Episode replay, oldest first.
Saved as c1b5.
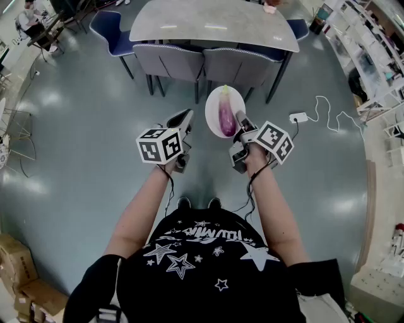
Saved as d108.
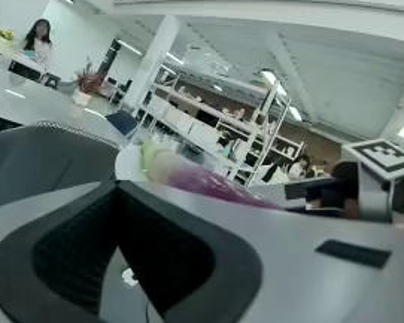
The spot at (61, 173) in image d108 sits 57 cm from the camera.
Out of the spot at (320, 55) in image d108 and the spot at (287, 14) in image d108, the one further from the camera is the spot at (320, 55) in image d108.
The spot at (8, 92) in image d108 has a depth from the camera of 64 cm.
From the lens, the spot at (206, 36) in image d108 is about 449 cm away.
